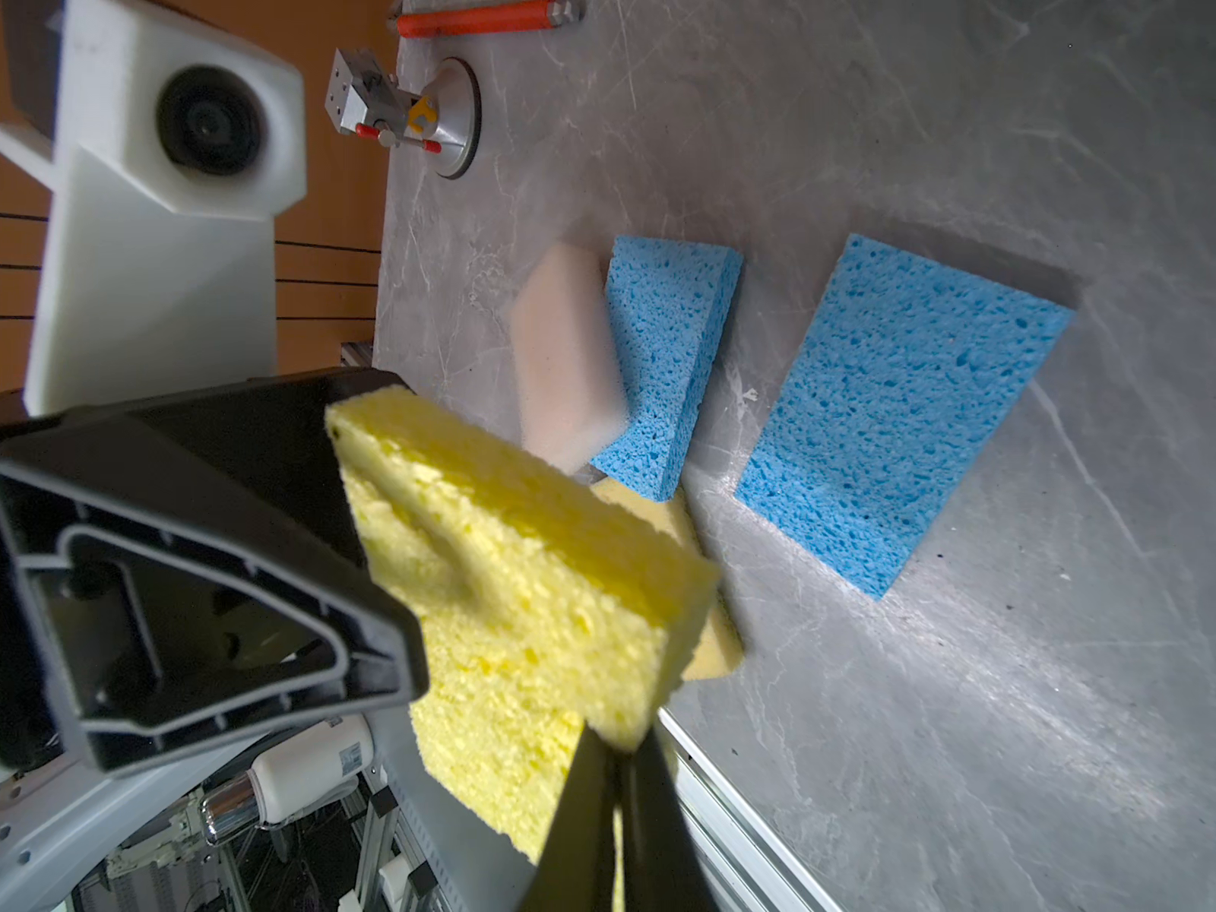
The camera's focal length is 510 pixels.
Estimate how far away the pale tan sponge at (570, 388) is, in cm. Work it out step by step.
True span: about 11.8 cm
Opposite edges: (554, 244), (579, 467)
Apparent span = sqrt((579 - 554)^2 + (467 - 244)^2) = 224 px
Depth = focal length * true span / apparent span = 510 * 11.8 / 224 = 26.9 cm
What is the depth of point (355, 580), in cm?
8.5
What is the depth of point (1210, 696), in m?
0.165
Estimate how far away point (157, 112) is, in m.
0.098
